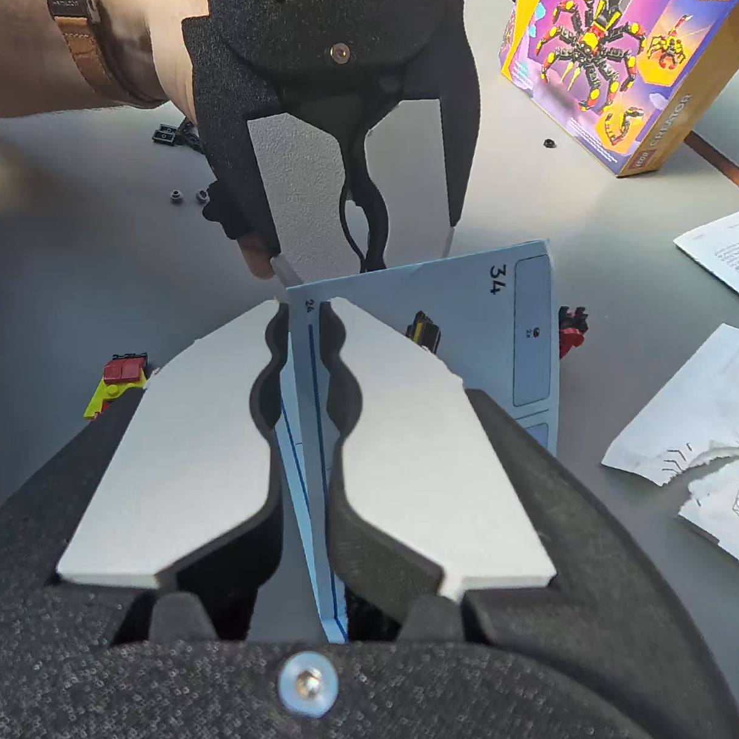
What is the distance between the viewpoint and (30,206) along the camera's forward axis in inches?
11.04

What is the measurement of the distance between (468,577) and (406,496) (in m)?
0.014

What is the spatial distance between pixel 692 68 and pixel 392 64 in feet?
0.887

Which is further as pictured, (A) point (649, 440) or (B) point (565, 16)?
(B) point (565, 16)

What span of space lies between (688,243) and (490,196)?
127 millimetres

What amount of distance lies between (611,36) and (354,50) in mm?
304

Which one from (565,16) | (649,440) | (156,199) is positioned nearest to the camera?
(649,440)

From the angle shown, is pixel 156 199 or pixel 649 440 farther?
pixel 156 199

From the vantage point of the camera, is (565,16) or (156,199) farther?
(565,16)

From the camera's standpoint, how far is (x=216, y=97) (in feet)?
0.445

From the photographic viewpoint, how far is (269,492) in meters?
0.073

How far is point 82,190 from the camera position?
0.295 m

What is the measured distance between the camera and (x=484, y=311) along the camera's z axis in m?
0.173

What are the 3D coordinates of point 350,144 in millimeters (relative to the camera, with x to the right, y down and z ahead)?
(-7, -77, 164)

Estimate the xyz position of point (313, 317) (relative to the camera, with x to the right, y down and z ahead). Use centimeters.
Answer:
(-1.8, -1.6, 14.5)

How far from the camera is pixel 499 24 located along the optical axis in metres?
0.504

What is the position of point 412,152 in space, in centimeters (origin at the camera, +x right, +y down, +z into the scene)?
(1.2, -6.9, 15.5)

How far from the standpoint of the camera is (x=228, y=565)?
67mm

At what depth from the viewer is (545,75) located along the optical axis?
40.8 centimetres

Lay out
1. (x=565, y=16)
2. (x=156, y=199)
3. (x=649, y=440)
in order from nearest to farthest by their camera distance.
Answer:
(x=649, y=440) → (x=156, y=199) → (x=565, y=16)

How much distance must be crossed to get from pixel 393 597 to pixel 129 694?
37 millimetres

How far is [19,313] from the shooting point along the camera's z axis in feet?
0.790

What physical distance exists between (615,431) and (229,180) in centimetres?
22.3
